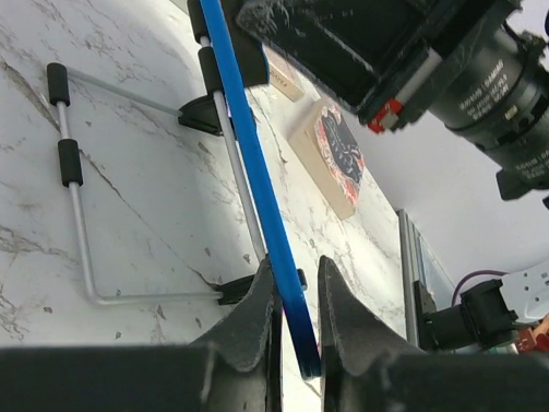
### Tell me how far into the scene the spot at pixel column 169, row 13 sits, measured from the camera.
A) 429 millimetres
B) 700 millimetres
A) 429 millimetres

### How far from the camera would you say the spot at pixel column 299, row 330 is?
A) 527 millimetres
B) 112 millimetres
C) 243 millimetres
B) 112 millimetres

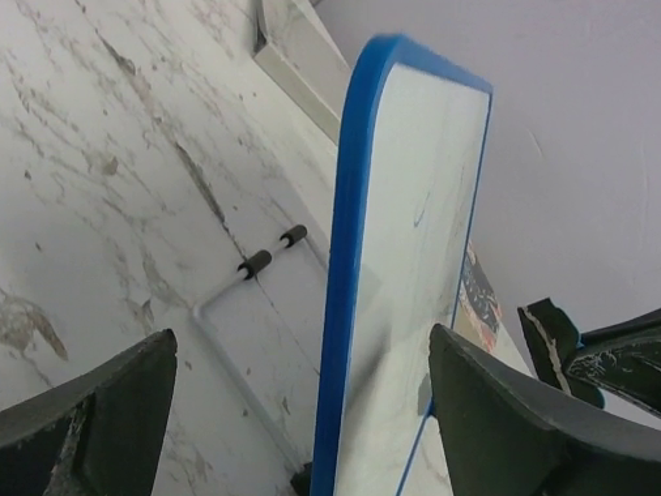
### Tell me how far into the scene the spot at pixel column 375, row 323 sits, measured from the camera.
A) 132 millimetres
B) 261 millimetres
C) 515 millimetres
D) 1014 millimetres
A) 132 millimetres

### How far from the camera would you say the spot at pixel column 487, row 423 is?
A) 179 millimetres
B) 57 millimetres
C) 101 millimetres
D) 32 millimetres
C) 101 millimetres

